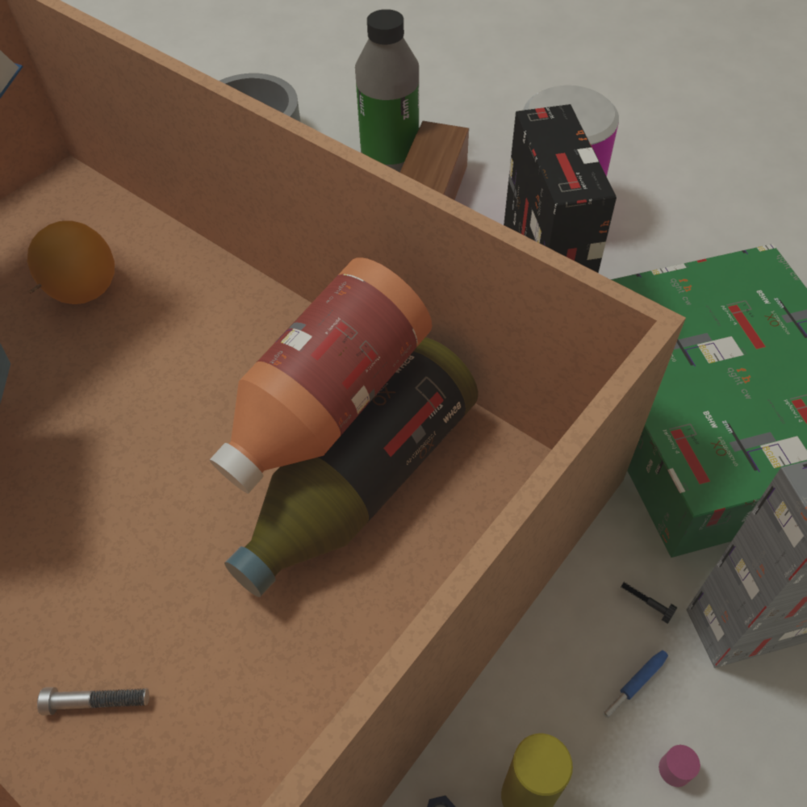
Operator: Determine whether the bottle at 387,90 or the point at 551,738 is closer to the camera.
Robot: point at 551,738
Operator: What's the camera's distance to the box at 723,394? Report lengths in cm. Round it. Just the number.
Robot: 56
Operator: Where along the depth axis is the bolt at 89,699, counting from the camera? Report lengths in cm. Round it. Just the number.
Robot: 49
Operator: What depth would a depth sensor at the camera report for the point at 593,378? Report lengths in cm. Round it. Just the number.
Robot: 51
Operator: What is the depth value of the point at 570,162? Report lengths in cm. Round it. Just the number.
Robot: 52
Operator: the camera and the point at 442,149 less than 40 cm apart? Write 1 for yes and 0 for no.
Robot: 0
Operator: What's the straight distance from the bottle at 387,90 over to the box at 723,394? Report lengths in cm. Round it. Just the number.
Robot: 37
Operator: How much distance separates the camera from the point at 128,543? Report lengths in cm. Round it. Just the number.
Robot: 56
